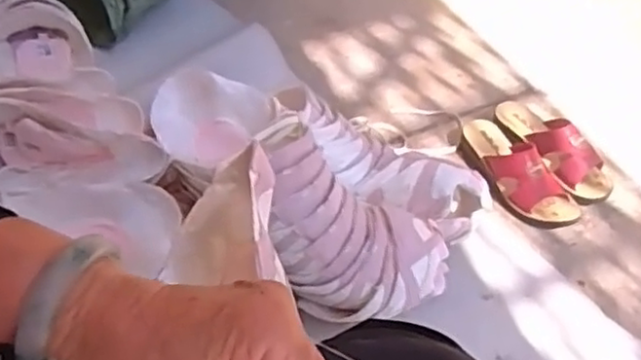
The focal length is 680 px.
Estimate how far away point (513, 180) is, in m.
1.00
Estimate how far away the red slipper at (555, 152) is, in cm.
107.2
